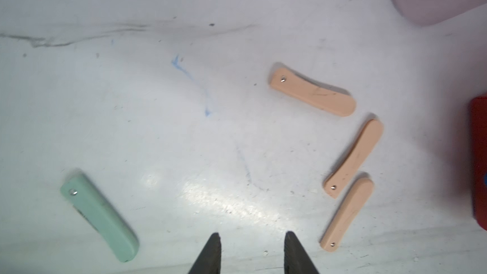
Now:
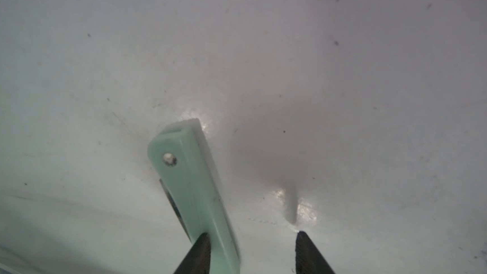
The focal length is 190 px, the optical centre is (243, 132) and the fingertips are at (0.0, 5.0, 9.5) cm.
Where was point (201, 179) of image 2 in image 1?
[92, 196]
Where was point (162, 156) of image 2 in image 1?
[69, 191]
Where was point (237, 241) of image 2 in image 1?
[130, 225]
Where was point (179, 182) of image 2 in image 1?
[81, 202]
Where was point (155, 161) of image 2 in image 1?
[66, 196]
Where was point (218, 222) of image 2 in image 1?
[111, 217]
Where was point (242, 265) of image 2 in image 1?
[139, 240]
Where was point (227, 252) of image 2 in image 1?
[122, 234]
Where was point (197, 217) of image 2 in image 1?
[99, 218]
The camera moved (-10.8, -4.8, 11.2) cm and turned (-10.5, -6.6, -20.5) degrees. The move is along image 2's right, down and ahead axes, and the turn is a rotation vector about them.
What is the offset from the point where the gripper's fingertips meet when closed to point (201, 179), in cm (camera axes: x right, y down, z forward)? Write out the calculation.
In image 1: (92, 196)
Lens distortion: small
With the camera's turn undone = (92, 196) rotated by (10.5, 6.6, 20.5) degrees = (121, 109)
Parallax in x = 121 - 201 = -80 px
Pixels from centre = 121 - 243 = -122 px
Depth = (focal length × move right - pixels from centre × move ahead) / parallax = (190 × (-10.8) - (-122) × 11.2) / (-80) = (-2052 - (-1366.4)) / (-80) = -685.6 / (-80) = 8.6 cm
Right of the camera = (x - centre x) × depth / focal length = (201 - 243) × 8.6 / 190 = -1.9 cm
Down from the camera = (y - centre y) × depth / focal length = (179 - 132) × 8.6 / 190 = 2.1 cm
From the fingertips = (right, down, depth) - fingertips = (-1.9, 2.1, 8.6) - (0.0, 5.0, 9.5) = (-1.9, -2.9, -0.9) cm
Would closing now pinch that exact spot? no
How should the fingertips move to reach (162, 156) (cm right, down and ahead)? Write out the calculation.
In image 1: (69, 191)
Lens distortion: small
With the camera's turn undone = (69, 191) rotated by (10.5, 6.6, 20.5) degrees = (104, 98)
Parallax in x = 104 - 162 = -58 px
Pixels from centre = 104 - 243 = -139 px
Depth = (focal length × move right - pixels from centre × move ahead) / parallax = (190 × (-10.8) - (-139) × 11.2) / (-58) = (-2052 - (-1556.8)) / (-58) = -495.2 / (-58) = 8.5 cm
Right of the camera = (x - centre x) × depth / focal length = (162 - 243) × 8.5 / 190 = -3.6 cm
Down from the camera = (y - centre y) × depth / focal length = (156 - 132) × 8.5 / 190 = 1.1 cm
From the fingertips = (right, down, depth) - fingertips = (-3.6, 1.1, 8.5) - (0.0, 5.0, 9.5) = (-3.6, -3.9, -1.0) cm
Would closing now pinch that exact spot? no
